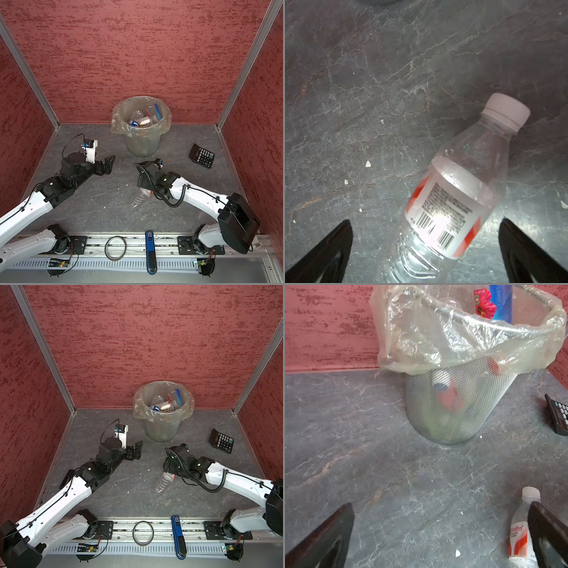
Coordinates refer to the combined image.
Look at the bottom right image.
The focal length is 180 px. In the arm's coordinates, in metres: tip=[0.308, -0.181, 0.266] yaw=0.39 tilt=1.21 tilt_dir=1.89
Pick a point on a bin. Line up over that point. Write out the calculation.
Bin: at (462, 402)
Going straight down, the gripper lands at: (408, 561)
Gap right in the image: about 0.064 m
Gap up in the image: about 0.194 m
Image right, in the arm's axes = (cos(yaw), sin(yaw)) = (cos(0.39), sin(0.39)) = (0.925, 0.380)
Image up, in the arm's axes = (-sin(yaw), cos(yaw)) = (-0.380, 0.925)
Move = gap right * image right + gap up * image up = 0.064 * (0.925, 0.380) + 0.194 * (-0.380, 0.925) = (-0.015, 0.204) m
Target = tip + move = (0.308, -0.181) + (-0.015, 0.204) = (0.293, 0.023) m
Distance to move = sqrt((-0.015)^2 + 0.204^2) = 0.205 m
Lined up before the move (within 0.02 m)? 0.205 >= 0.02, so no
